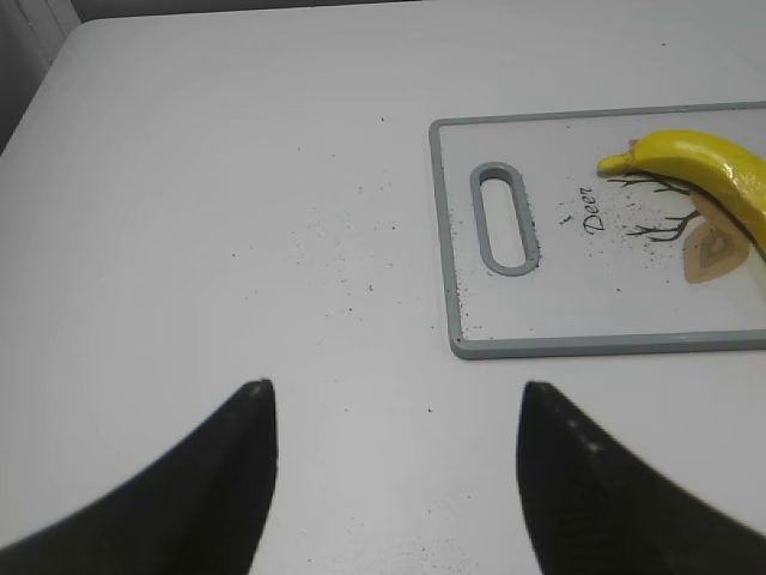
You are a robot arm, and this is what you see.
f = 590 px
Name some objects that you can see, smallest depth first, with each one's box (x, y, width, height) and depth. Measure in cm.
- white cutting board: [431, 104, 335, 254]; 39.4 cm
- yellow banana: [597, 129, 169, 121]; 41.5 cm

